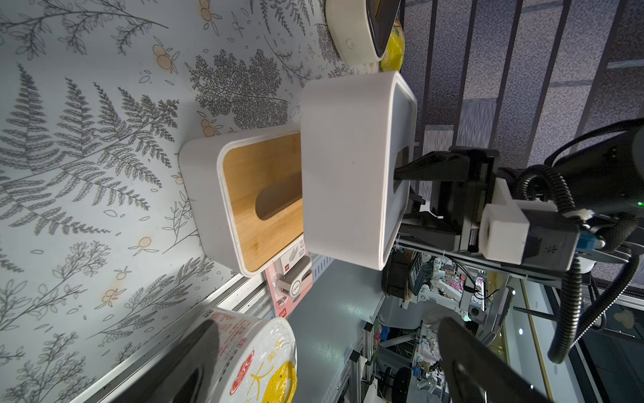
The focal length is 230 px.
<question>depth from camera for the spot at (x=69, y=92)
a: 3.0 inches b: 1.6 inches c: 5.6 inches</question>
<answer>c</answer>
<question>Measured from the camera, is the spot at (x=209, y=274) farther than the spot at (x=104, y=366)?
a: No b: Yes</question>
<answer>b</answer>
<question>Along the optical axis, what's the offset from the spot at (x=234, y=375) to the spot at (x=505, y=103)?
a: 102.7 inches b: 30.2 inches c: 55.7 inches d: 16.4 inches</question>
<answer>d</answer>
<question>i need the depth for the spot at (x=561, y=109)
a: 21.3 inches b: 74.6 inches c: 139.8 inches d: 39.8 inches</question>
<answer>a</answer>
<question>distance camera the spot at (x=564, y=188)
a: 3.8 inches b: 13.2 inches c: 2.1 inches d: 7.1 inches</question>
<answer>d</answer>
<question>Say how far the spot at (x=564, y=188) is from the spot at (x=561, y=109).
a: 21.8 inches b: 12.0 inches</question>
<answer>a</answer>
